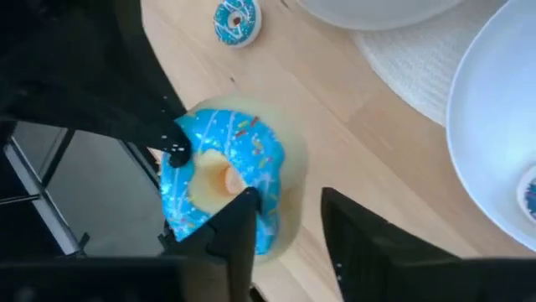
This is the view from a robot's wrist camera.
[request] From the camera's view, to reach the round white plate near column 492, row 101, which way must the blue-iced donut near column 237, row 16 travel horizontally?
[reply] right
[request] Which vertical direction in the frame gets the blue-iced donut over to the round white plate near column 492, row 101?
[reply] down
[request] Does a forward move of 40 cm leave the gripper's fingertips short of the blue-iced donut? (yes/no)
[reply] no
